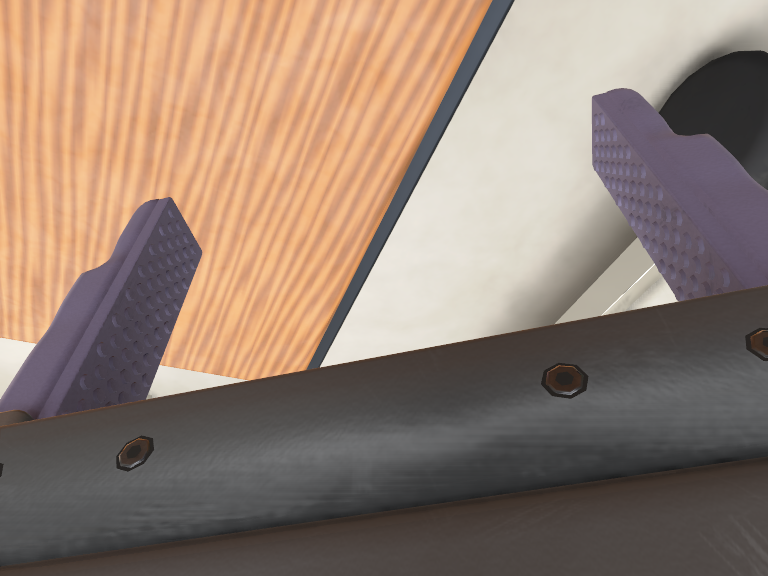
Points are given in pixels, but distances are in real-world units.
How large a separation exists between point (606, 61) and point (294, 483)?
1.56 m

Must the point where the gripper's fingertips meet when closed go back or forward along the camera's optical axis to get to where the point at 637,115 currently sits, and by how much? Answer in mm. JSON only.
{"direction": "back", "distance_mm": 28}

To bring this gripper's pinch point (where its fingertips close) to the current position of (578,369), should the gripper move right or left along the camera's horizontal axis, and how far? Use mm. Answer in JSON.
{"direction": "right", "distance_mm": 22}

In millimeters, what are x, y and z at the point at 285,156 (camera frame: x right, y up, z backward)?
(-109, 146, -620)

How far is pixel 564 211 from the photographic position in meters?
1.74

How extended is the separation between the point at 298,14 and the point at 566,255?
154.4 cm

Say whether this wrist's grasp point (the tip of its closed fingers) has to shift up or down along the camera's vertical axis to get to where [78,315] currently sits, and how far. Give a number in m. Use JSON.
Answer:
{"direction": "down", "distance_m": 0.034}

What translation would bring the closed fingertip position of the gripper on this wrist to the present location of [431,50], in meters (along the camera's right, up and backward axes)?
(0.047, 0.201, -0.390)

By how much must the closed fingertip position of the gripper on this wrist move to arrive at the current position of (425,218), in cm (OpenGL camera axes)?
(13.0, 18.7, -158.8)

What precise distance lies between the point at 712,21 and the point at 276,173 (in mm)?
1243

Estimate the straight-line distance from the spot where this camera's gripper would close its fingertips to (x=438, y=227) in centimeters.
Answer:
163.4

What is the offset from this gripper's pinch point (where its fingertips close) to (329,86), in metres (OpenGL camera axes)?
(-0.054, 0.174, -0.412)

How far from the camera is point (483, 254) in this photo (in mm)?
1863

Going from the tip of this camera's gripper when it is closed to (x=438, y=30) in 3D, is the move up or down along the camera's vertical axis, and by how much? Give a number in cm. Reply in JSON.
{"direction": "up", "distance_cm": 21.4}

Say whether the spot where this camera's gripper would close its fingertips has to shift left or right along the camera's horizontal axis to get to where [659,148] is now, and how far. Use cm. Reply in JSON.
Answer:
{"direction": "right", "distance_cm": 5.5}

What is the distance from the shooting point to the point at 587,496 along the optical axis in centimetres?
5.0

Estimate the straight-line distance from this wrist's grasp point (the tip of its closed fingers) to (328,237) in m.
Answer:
0.57

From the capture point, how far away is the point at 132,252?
13.2 cm

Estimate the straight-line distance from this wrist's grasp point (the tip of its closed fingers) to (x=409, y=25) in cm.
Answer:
43.1

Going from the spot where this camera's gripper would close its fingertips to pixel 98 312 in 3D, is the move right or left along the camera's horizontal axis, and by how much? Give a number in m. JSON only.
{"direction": "left", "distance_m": 0.058}
